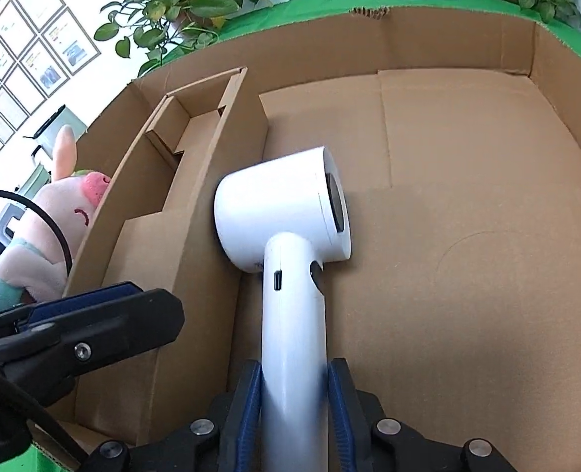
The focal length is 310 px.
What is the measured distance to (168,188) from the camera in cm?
23.8

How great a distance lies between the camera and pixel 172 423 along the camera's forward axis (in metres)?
0.10

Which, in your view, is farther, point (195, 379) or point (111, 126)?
point (111, 126)

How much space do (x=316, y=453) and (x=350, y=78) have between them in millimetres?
330

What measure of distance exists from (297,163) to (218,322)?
0.295ft

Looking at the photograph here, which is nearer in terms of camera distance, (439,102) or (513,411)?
(513,411)

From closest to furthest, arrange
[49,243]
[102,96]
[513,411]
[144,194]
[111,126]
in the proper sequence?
[513,411] < [49,243] < [144,194] < [111,126] < [102,96]

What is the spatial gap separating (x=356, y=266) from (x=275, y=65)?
9.94 inches

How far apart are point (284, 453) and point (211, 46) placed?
36.7 cm

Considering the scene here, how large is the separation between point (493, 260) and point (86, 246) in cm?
24.3

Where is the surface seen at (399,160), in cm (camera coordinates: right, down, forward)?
(7.7, -5.7, 20.7)

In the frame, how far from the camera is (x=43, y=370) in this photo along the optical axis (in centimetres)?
5.6

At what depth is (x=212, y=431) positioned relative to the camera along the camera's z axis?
0.07 m

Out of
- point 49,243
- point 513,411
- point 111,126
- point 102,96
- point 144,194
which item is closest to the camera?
point 513,411

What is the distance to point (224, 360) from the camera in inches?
5.91

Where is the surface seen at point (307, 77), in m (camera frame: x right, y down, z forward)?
(0.018, -0.178, 0.310)

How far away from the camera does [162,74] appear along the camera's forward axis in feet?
1.05

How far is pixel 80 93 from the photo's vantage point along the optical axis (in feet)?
4.10

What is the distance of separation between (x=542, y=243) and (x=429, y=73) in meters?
0.22

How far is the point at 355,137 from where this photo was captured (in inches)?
9.24

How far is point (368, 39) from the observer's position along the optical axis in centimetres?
26.3

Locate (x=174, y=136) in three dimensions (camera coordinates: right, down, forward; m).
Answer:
(-0.098, -0.089, 0.242)
